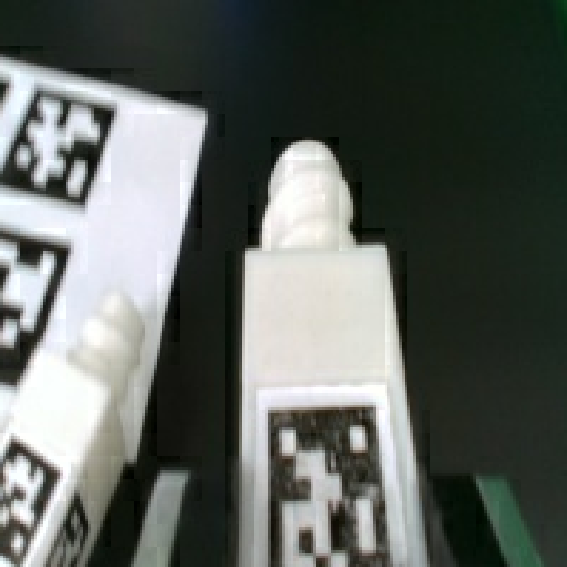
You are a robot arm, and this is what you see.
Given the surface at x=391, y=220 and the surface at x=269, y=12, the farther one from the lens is the surface at x=269, y=12.
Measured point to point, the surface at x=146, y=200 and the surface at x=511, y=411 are 0.195 meters apart.
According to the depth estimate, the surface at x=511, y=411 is 0.215 meters from the camera.
